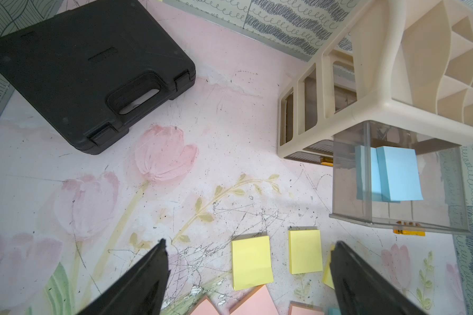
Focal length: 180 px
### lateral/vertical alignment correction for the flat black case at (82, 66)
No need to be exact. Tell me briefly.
Approximately 26 cm left and 7 cm up.

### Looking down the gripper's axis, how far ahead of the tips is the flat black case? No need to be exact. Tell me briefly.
24 cm more.

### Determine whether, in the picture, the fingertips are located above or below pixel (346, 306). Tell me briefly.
In the picture, the fingertips are above pixel (346, 306).

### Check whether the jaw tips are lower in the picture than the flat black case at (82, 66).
Yes.

